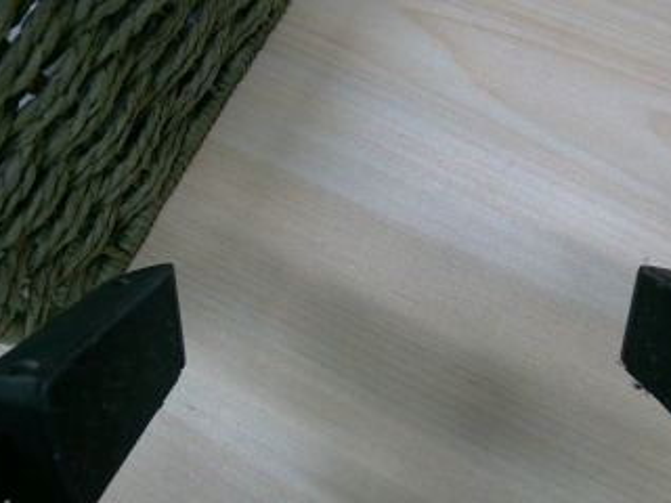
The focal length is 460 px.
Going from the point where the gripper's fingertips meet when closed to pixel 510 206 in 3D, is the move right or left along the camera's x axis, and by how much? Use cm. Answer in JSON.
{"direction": "right", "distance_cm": 3.8}

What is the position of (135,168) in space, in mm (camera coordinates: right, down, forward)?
(-54, -22, 126)

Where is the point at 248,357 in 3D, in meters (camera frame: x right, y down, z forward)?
(-0.025, 0.031, 0.135)

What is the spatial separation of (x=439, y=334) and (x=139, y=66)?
0.341 feet

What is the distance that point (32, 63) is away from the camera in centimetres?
8.8

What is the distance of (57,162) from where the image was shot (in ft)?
0.340

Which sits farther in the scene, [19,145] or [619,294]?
[619,294]

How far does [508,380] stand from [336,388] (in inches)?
1.90

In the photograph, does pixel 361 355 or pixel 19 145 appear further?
pixel 361 355

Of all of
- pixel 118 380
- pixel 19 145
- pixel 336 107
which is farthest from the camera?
pixel 336 107

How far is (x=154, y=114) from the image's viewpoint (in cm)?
12.3

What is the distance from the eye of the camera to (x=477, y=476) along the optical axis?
0.121 metres

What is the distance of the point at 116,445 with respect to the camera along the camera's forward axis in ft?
0.230

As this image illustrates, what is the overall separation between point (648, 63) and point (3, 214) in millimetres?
181

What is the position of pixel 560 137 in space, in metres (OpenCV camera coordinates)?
(0.070, -0.036, 0.138)

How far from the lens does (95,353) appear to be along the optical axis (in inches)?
2.52

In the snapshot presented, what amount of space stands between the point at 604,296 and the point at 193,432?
124 mm

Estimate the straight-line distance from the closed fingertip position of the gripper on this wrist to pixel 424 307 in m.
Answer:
0.025

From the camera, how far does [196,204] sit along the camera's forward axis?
148mm

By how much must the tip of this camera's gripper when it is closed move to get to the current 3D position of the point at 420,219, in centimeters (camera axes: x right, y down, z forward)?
(1.0, -1.6, 2.6)

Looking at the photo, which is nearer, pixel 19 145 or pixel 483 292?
pixel 19 145

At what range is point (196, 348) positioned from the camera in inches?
5.42

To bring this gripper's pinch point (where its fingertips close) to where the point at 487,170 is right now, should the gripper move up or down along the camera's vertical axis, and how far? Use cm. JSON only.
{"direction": "up", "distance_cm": 3.1}

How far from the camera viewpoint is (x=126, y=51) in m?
0.106

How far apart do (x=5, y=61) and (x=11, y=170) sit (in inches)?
0.84

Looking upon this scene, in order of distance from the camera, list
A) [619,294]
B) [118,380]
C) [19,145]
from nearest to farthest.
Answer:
[118,380]
[19,145]
[619,294]

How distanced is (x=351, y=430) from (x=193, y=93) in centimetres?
10.6
